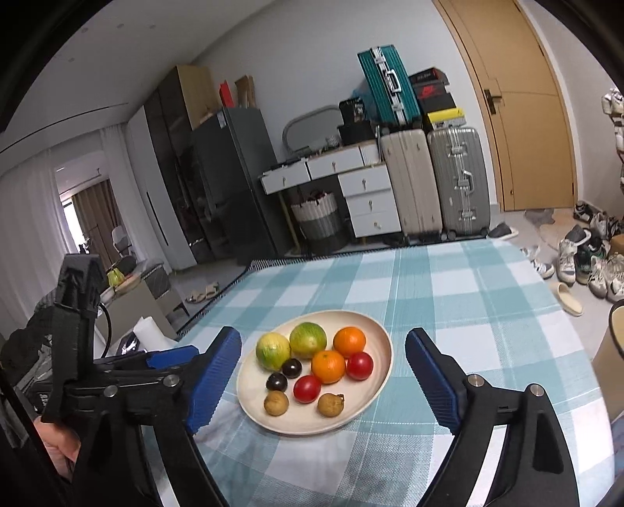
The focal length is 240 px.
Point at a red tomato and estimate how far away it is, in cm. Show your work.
Pixel: (360, 363)
Endpoints: (346, 366), (373, 366)
Span in the image = 373 - 346 = 27 px
Real span: about 2.9 cm
Distance = focal length * real span / span in the image = 240 * 2.9 / 27 = 25.8 cm
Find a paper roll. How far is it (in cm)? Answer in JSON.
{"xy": [146, 330], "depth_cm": 49.1}
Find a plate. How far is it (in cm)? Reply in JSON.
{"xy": [302, 419], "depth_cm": 21.9}
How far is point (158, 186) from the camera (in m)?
2.243
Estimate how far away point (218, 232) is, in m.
2.294
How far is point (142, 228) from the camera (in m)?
2.511
